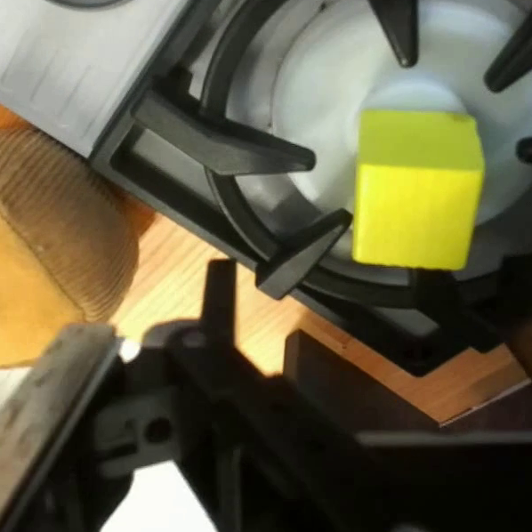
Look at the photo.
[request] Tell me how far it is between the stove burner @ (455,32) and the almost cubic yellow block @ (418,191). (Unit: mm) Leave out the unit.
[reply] 39
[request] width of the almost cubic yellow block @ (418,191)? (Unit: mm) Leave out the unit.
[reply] 28
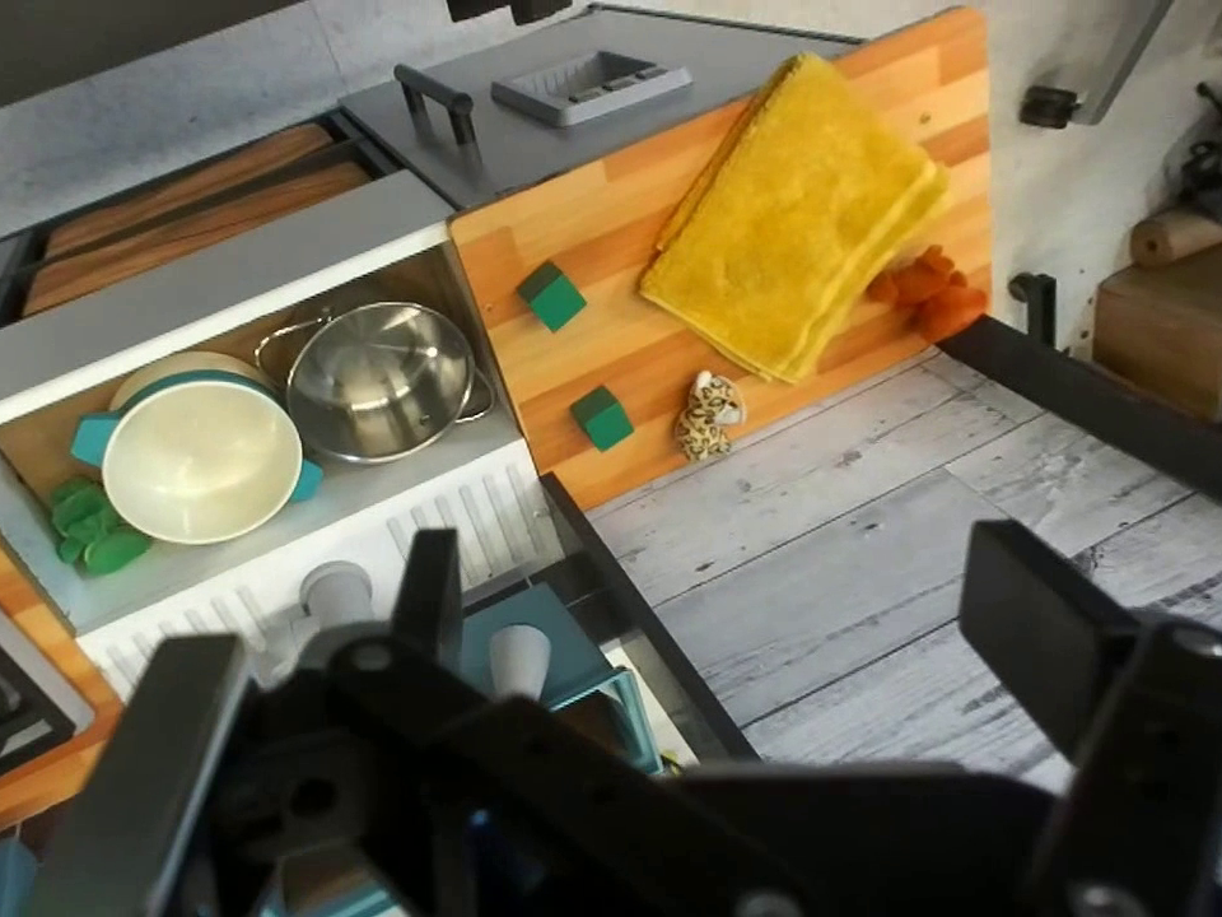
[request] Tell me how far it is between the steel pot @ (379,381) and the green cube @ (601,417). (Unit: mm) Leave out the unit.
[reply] 160
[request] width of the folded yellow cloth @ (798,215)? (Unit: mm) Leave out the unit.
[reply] 181
